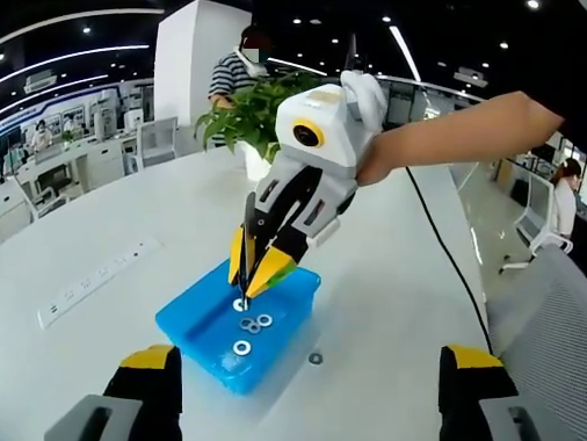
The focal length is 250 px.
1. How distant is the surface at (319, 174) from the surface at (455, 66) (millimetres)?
Around 5858 mm, point to point.
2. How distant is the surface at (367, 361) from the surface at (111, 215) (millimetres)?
Around 668 mm, point to point.
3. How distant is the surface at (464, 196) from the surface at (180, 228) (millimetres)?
Around 3933 mm, point to point.
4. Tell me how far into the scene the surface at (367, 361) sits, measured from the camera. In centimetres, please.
Around 23 cm.
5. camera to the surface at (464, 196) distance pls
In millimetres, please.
3132 mm from the camera.
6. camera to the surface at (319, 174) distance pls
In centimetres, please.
Somewhere near 22 cm.
